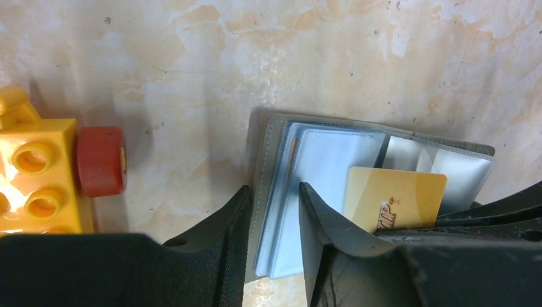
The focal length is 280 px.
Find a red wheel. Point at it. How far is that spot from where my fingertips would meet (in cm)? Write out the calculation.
Where the fingertips would meet: at (275, 189), depth ~ 14.9 cm
Red wheel: at (100, 141), depth ~ 9.8 cm
Ahead = object depth - fingertip depth = 9.8 - 14.9 = -5.1 cm
Right of the fingertips ~ -6.2 cm
Down from the fingertips ~ -2.4 cm
Straight-line distance = sqrt(ahead**2 + right**2 + down**2) = sqrt((-5.1)**2 + (-6.2)**2 + (-2.4)**2) = 8.4 cm
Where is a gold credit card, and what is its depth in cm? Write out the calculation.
Position in the image: (394, 197)
Opposite edges: (346, 197), (439, 206)
Apparent size = sqrt((439 - 346)**2 + (206 - 197)**2) = 93 px
True size ~ 5.4 cm
Distance = focal length * true size / apparent size = 280 * 5.4 / 93 = 16.3 cm
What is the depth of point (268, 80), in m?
0.136
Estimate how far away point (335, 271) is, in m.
0.061
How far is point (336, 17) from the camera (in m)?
0.139
